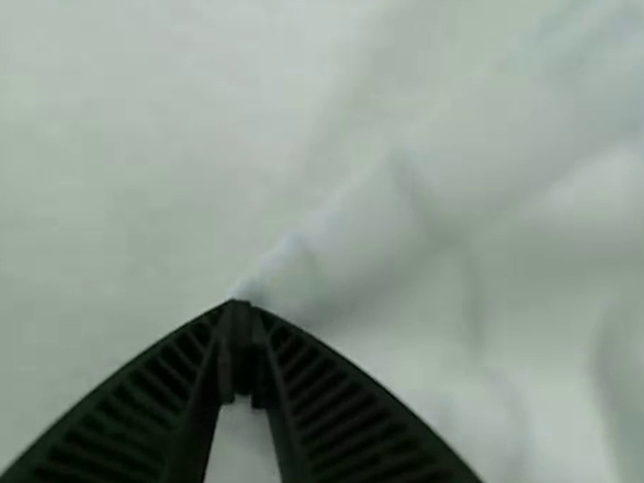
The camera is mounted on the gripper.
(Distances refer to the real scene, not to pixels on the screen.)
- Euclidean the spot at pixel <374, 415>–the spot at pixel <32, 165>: 8.1cm
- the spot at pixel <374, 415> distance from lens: 9.7cm
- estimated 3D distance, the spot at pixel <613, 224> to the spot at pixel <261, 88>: 7.4cm
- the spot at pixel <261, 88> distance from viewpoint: 11.8cm
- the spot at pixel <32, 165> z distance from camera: 12.2cm
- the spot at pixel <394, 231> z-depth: 12.7cm
